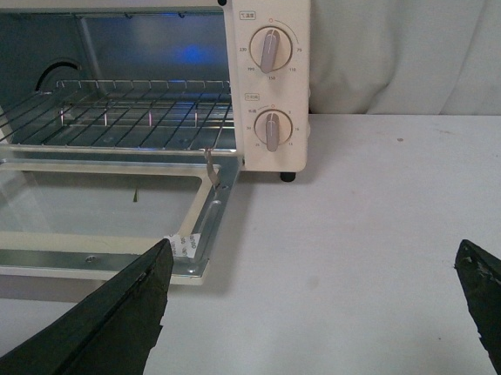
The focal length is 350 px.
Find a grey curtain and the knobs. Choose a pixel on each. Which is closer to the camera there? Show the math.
Grey curtain: at (418, 36), depth ~ 47.1 cm
Knobs: at (272, 130), depth ~ 31.5 cm
Comparison: 31.5 < 47.1
Closer: knobs
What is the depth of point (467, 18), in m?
0.454
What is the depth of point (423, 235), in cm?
32.2
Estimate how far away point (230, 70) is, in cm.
30.6
